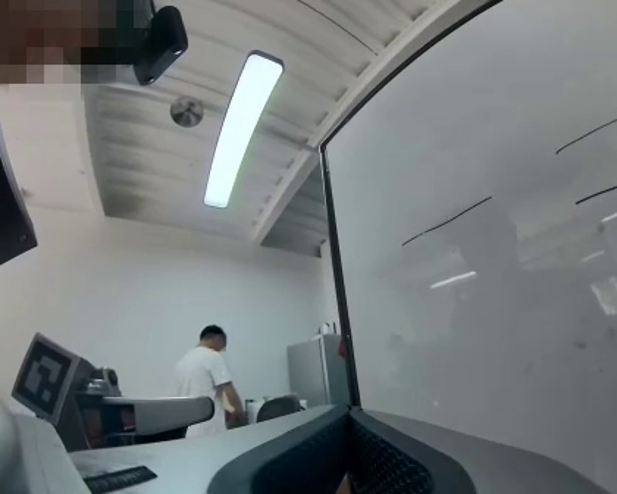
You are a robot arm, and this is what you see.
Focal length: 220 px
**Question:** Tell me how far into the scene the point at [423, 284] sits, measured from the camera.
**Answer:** 0.30 m

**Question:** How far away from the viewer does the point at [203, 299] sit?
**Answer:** 2.70 m

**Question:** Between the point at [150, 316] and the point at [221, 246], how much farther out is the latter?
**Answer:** 0.87 m

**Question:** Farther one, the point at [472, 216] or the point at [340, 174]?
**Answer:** the point at [340, 174]

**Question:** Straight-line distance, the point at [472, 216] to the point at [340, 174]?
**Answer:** 0.37 m

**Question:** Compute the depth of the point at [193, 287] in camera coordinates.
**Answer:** 2.73 m

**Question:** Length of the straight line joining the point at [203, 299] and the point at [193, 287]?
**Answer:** 0.20 m

